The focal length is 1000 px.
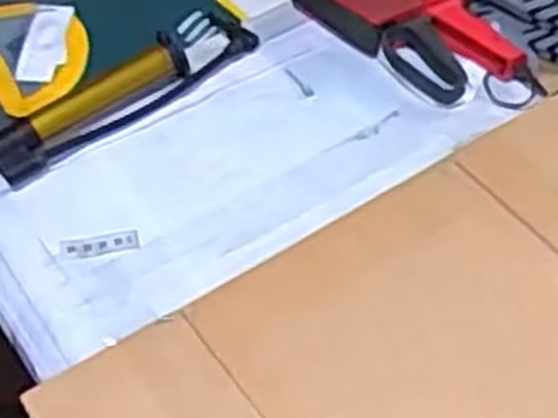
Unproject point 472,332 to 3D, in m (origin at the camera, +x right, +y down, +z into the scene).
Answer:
(0.135, 0.086, 0.689)

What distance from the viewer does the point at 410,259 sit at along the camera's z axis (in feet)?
2.424

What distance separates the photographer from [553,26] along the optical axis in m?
1.053

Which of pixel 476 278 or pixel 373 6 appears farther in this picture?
pixel 373 6

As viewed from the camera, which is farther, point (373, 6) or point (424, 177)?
point (373, 6)

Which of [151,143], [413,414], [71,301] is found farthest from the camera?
[151,143]

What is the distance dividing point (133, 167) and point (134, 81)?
84 millimetres

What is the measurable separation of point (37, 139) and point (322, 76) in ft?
0.836

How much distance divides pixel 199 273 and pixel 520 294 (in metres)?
0.238

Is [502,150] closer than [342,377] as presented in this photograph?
No

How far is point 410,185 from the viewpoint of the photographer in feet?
2.611

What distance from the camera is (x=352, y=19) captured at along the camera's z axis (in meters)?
0.918

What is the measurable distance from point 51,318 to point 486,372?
32.0 cm

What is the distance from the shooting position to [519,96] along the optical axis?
2.841ft

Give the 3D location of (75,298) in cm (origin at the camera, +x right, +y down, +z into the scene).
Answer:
(-15.1, 6.7, 74.3)

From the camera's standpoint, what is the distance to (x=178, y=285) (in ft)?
2.446

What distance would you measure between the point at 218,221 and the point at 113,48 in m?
0.350

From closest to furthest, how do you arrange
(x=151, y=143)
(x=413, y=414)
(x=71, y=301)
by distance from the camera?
(x=413, y=414) → (x=71, y=301) → (x=151, y=143)

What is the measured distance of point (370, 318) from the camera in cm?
70.5

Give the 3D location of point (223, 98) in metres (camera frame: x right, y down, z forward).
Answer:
(-0.048, -0.097, 0.890)

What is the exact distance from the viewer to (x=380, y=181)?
0.806m

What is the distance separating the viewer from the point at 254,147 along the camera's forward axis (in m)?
0.853

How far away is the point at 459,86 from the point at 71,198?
1.115 feet
